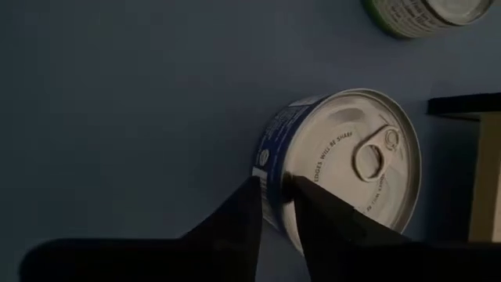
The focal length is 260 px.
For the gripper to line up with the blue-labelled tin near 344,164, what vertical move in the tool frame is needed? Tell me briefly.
Target offset 0.6 centimetres up.
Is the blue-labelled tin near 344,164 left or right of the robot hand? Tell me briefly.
Going by the photo, right.
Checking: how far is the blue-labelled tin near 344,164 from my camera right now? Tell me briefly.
11.6 centimetres.
